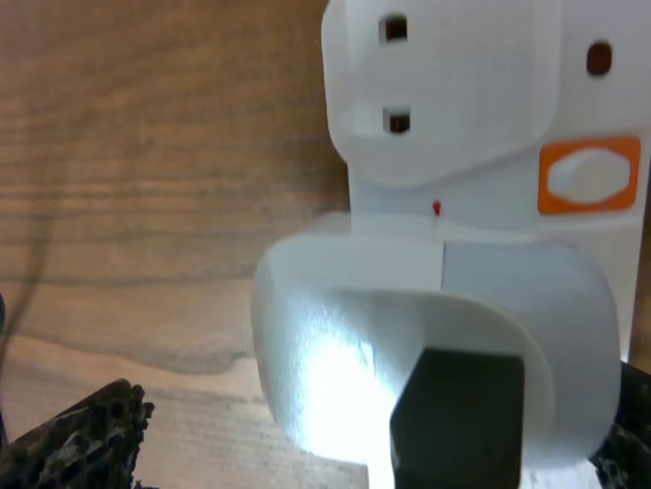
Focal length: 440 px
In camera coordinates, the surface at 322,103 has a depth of 129 mm.
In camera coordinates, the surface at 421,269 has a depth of 74 mm.
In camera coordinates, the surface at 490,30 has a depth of 83 mm.
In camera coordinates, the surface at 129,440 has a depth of 94 mm.
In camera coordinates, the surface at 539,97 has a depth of 83 mm.
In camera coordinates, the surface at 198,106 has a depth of 141 mm.
